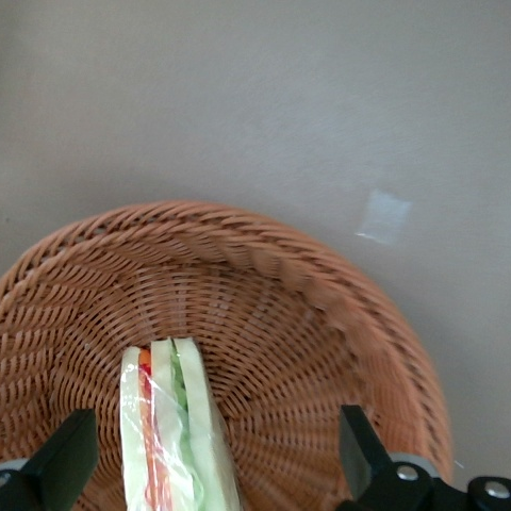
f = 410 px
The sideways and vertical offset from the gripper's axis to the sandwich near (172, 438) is 3 centimetres left and 5 centimetres down.
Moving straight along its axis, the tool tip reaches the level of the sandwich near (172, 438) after 5 centimetres.
